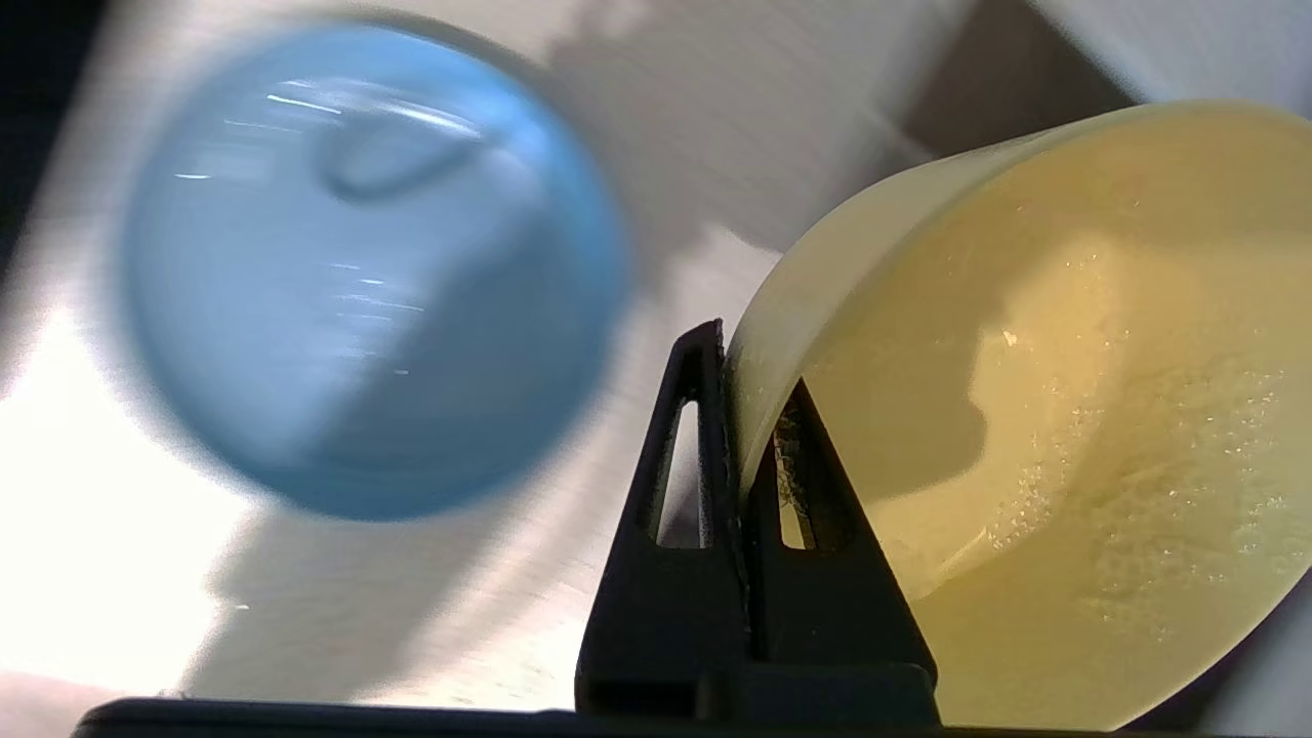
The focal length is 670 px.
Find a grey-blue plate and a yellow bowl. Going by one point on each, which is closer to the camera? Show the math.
Grey-blue plate: pixel (370, 265), depth ≈ 28.7 cm
Yellow bowl: pixel (1076, 409), depth ≈ 16.1 cm
Compare the depths: 16.1 < 28.7
Answer: yellow bowl
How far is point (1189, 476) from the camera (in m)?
0.15
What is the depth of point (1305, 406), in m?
0.13
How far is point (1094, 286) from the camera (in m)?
0.15
